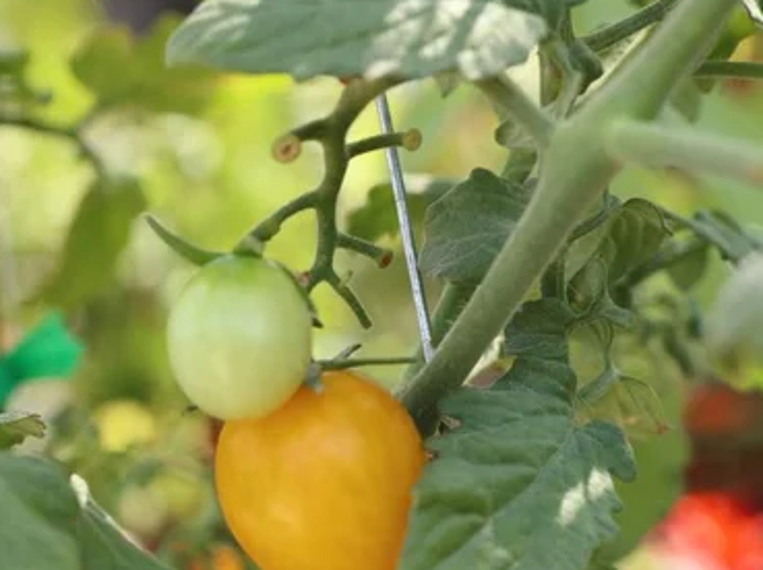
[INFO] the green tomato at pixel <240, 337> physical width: 0.9 inches
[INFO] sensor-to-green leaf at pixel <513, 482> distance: 13.0 inches
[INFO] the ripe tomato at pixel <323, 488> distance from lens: 13.4 inches
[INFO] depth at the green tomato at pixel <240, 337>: 13.1 inches
